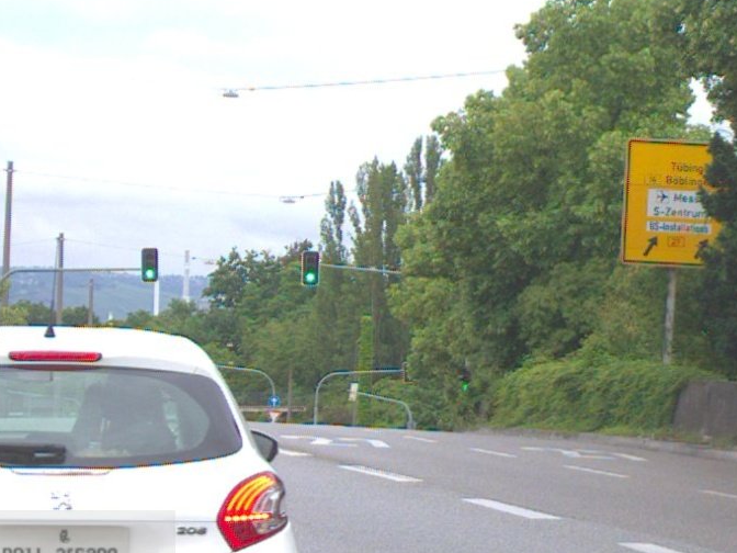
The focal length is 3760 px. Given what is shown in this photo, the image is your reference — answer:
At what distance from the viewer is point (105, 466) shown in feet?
38.7

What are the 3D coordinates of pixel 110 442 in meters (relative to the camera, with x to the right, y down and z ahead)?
(-0.82, 0.53, 11.95)

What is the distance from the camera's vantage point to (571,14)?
7958 cm

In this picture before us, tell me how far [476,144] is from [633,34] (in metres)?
4.01

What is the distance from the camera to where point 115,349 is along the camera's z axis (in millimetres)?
13095

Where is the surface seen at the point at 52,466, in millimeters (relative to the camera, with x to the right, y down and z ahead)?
(-990, 592, 11738)

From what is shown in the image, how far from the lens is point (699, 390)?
54.6 m

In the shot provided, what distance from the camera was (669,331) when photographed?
67.4 metres

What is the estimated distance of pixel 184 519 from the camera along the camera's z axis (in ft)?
39.0

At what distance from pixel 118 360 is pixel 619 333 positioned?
6230 cm

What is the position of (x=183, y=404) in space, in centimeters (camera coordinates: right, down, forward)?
(-59, 41, 1206)

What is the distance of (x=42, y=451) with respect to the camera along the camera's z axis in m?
11.8

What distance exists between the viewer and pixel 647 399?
190ft

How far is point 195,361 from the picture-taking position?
12740mm
